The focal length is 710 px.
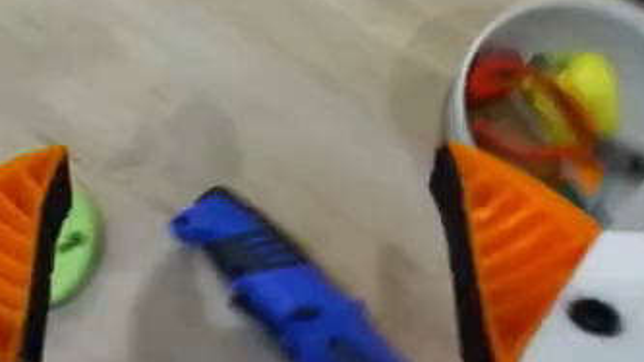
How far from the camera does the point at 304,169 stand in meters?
0.458

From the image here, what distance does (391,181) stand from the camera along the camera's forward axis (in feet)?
1.537

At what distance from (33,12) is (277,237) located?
21.7 cm

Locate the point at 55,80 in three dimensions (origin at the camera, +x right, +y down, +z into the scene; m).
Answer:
(-0.171, -0.064, 0.435)

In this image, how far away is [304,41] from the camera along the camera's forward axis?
0.476 m

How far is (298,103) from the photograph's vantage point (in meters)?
0.467

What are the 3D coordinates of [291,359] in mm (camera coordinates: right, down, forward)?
(-19, 101, 412)

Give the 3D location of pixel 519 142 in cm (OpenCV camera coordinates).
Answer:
(11.5, -2.4, 43.4)

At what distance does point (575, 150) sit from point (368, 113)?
0.126m

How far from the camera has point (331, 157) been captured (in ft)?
1.521

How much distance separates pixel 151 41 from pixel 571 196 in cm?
27.8

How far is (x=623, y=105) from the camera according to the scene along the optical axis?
18.17 inches

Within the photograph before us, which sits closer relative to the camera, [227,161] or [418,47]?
[227,161]

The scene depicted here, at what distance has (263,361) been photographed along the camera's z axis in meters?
0.429

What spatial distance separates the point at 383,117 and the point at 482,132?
0.268 ft

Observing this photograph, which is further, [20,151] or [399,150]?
[399,150]

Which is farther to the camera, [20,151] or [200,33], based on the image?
[200,33]

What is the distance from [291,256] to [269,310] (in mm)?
33

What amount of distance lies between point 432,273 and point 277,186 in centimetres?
11.1

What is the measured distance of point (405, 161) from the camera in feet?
1.553

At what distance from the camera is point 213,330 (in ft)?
1.400
